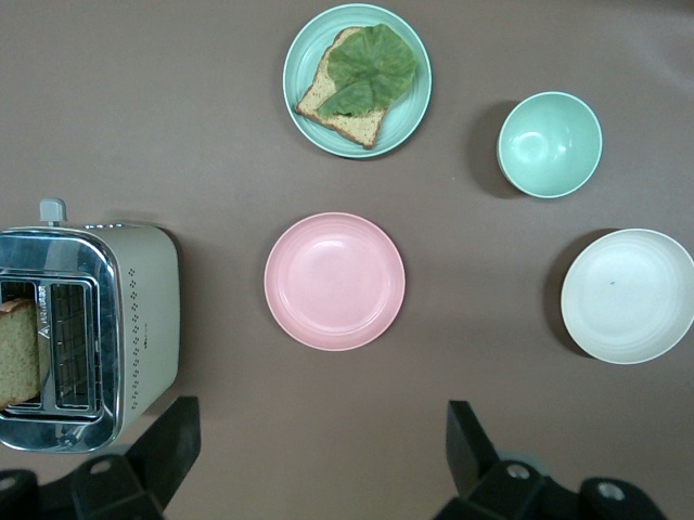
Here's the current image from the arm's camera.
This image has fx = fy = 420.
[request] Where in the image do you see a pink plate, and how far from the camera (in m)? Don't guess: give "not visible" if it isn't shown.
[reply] (333,281), 0.614 metres
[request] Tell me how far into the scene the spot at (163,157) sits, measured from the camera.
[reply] Approx. 0.595 metres.
